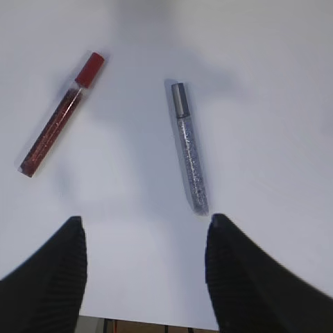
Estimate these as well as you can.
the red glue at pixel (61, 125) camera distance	309 millimeters
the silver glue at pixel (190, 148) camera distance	325 millimeters
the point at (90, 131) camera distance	322 millimeters
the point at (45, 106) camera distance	315 millimeters
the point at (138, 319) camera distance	344 millimeters
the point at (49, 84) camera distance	314 millimeters
